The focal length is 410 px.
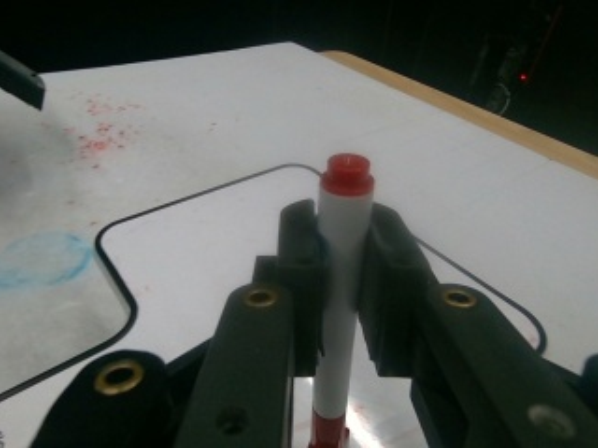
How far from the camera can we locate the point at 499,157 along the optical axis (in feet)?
1.175

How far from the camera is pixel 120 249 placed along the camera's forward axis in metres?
0.227

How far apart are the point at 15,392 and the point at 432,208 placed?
0.255 m

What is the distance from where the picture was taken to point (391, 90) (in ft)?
1.538

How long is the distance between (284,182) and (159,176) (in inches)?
3.56

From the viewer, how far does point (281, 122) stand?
381 mm

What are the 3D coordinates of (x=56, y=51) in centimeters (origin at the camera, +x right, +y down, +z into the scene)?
(-49.6, -35.5, 83.0)

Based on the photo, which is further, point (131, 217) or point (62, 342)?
point (131, 217)

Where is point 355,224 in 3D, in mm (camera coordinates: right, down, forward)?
(12, 0, 87)

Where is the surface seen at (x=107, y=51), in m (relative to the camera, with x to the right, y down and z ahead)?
(-0.422, -0.382, 0.894)

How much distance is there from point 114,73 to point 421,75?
4.285ft

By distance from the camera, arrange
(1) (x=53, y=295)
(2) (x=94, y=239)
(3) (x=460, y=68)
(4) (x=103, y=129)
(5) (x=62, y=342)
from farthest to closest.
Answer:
(3) (x=460, y=68) → (4) (x=103, y=129) → (2) (x=94, y=239) → (1) (x=53, y=295) → (5) (x=62, y=342)

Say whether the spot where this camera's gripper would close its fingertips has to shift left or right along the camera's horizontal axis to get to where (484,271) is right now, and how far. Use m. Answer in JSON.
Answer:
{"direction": "right", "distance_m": 0.101}

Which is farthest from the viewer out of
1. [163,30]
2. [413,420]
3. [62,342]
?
[163,30]

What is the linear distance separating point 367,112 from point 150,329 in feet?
1.015

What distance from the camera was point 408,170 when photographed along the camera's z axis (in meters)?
0.328

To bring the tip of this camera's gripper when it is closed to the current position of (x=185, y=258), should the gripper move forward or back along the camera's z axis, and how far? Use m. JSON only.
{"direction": "forward", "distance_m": 0.113}

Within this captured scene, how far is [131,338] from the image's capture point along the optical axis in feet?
0.598

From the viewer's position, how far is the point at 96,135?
0.333 m

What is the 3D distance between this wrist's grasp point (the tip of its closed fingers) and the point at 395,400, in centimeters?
9.2

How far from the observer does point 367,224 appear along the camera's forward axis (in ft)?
0.292

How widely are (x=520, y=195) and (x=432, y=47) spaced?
1323 millimetres

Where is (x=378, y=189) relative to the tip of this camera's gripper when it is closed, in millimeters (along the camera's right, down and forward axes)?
(49, -32, 189)

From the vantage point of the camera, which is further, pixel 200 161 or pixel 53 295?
pixel 200 161

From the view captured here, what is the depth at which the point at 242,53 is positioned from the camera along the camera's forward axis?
1.762ft

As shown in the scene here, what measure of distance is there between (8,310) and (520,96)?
6.492 ft

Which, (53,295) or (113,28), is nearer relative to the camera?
(53,295)
